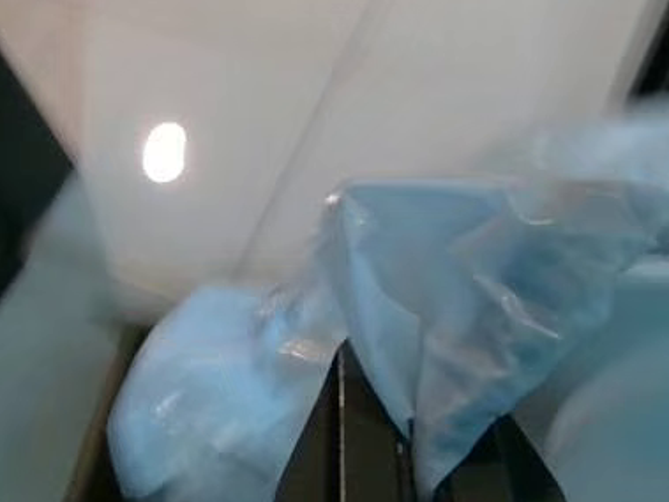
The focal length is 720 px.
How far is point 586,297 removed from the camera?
8.1cm

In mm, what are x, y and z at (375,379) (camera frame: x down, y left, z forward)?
(15, -5, 83)

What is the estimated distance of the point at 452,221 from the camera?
88 mm

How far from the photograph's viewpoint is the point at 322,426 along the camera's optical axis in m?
0.082

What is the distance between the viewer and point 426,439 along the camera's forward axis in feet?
0.256

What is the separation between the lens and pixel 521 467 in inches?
3.05

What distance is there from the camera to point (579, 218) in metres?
0.083

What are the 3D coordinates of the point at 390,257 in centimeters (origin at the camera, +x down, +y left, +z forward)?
(0.1, -0.7, 9.0)

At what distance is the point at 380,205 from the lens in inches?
3.69

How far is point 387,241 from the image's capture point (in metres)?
0.091

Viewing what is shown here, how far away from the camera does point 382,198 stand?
94 mm
